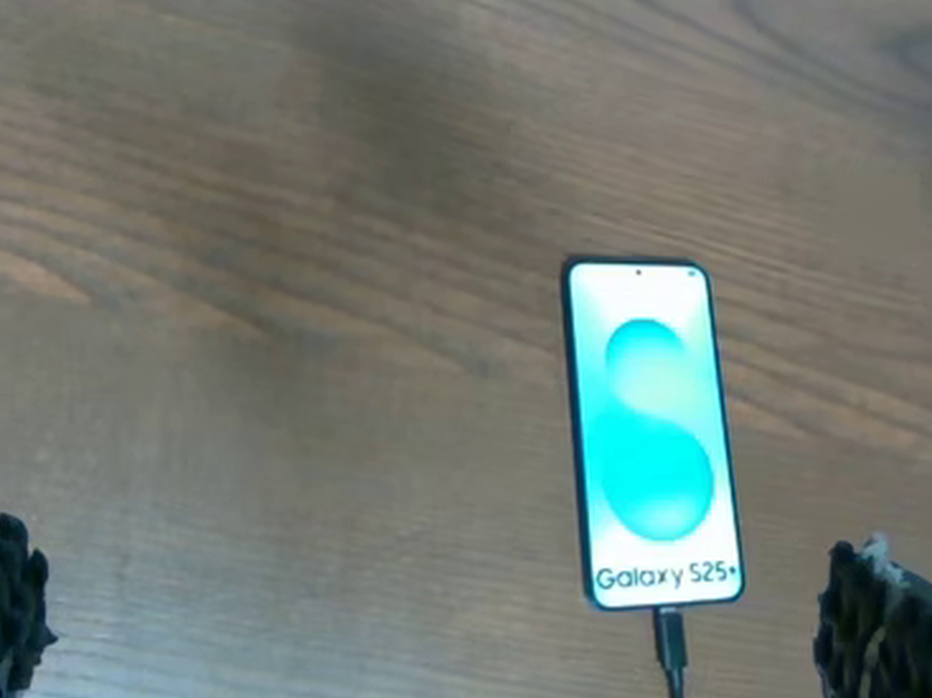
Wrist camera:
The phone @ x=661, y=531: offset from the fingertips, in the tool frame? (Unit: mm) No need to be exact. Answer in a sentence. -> Move 100 millimetres to the right, 179 millimetres down and 216 millimetres forward.
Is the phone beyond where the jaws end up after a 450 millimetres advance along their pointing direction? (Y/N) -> N
